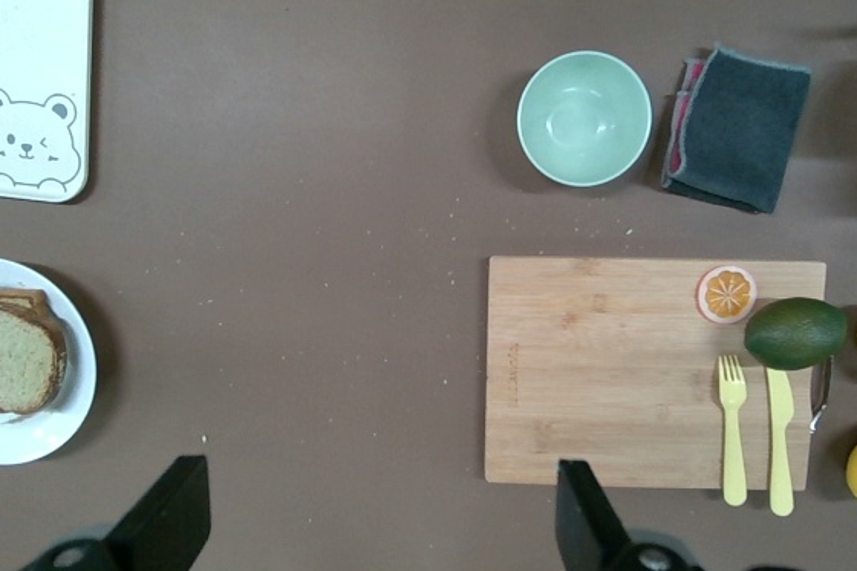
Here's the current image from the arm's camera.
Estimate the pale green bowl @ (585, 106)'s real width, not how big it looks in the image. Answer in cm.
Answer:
Approx. 11.9 cm.
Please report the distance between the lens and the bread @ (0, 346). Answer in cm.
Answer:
Approx. 58.5 cm.
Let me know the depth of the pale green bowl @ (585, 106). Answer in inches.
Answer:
Approx. 22.2 in.
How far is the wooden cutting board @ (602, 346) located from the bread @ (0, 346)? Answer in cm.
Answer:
Approx. 60.1 cm.
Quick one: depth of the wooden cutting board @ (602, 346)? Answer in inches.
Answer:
Approx. 23.4 in.
